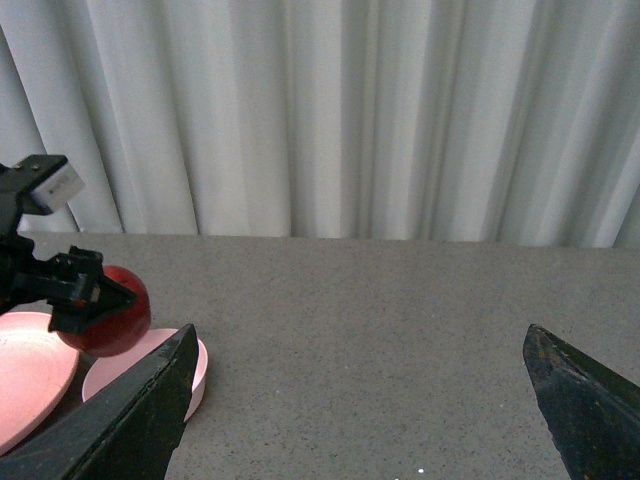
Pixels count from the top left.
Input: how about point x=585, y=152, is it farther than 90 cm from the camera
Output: No
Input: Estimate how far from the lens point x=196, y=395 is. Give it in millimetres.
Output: 402
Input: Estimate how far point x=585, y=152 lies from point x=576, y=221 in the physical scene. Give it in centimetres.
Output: 14.3
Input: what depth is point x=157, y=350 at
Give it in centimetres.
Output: 8.6
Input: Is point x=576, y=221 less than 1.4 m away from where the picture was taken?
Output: Yes
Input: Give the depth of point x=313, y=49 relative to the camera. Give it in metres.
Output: 0.585
